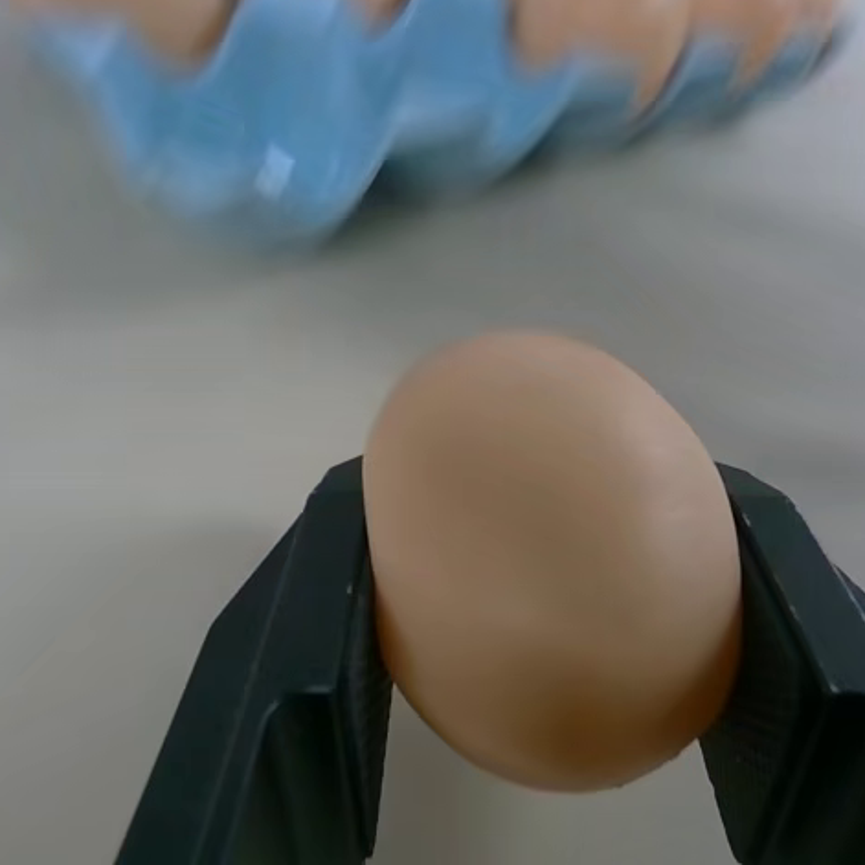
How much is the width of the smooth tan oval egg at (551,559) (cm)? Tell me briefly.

3.4 cm

